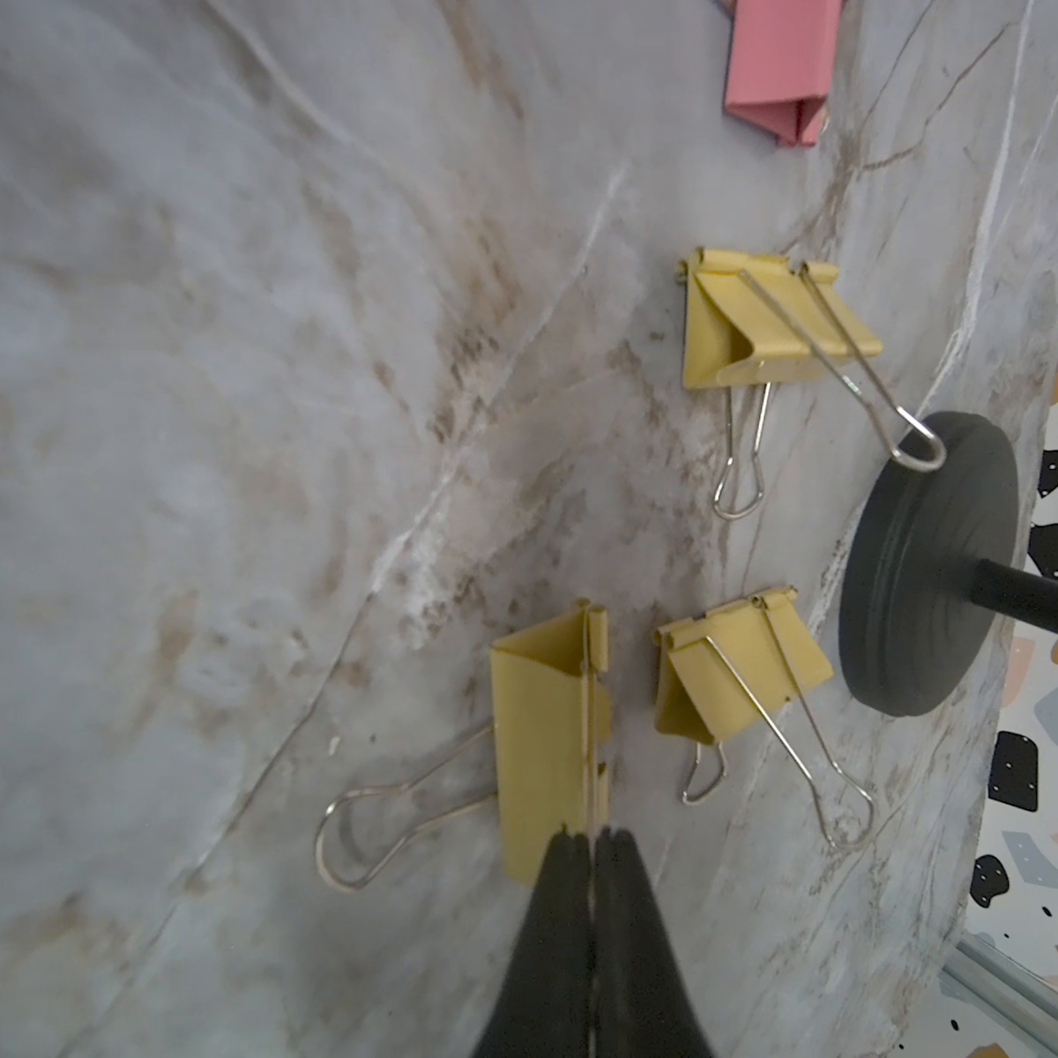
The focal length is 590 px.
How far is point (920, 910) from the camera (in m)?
0.353
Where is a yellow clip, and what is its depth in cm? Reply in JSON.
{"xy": [543, 751], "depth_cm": 10.4}
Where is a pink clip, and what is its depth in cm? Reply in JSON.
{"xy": [777, 63], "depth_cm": 11.7}
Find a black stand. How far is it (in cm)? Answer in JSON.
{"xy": [927, 566], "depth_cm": 20.0}
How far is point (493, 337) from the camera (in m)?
0.104
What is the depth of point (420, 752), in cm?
11.3
